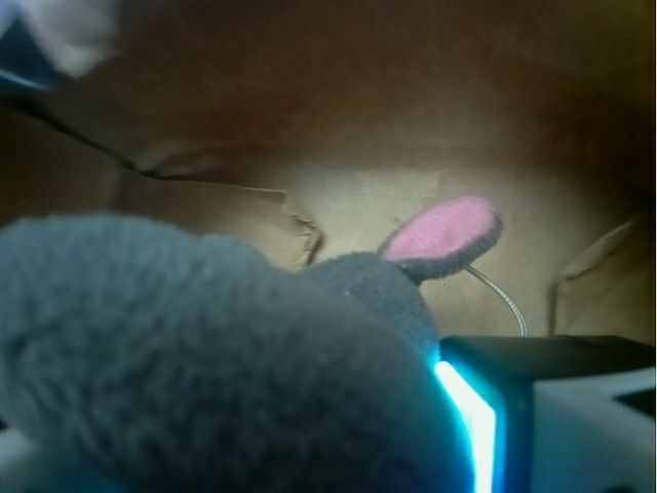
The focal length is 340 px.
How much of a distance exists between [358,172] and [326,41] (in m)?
0.056

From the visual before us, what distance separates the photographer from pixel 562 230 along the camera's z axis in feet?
0.418

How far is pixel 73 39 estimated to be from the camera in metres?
0.074

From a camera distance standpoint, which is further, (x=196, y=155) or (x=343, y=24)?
(x=196, y=155)

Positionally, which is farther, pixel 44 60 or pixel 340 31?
pixel 340 31

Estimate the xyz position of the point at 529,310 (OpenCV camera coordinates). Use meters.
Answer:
(0.083, 0.023, 0.126)

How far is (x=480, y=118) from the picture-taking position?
0.415ft

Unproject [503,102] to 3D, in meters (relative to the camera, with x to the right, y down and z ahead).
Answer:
(0.069, -0.054, 0.117)

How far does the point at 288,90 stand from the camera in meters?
0.126

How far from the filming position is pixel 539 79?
0.340 ft

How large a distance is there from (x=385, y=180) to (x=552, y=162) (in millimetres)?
67

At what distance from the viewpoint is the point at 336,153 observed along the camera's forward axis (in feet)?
0.488

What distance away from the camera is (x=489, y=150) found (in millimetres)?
135

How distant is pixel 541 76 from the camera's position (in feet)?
0.336

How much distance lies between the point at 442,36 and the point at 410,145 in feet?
0.154

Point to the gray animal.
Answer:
[204, 348]

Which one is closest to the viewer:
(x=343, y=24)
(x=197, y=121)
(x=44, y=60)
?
(x=44, y=60)

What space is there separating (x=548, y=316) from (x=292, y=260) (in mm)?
104
